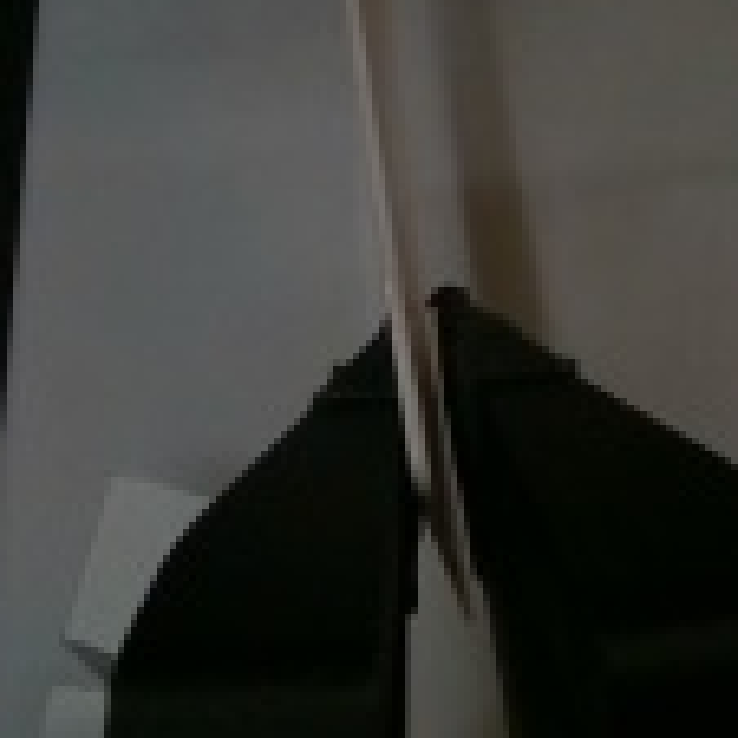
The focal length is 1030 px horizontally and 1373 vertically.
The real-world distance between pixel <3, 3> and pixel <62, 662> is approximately 5 in.
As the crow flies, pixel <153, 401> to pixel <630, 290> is 4 in.
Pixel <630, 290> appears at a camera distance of 8 in.
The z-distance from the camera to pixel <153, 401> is 8 in.
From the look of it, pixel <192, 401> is 8 in from the camera.
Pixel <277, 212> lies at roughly 8 in from the camera.
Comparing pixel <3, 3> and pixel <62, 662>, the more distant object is pixel <3, 3>.
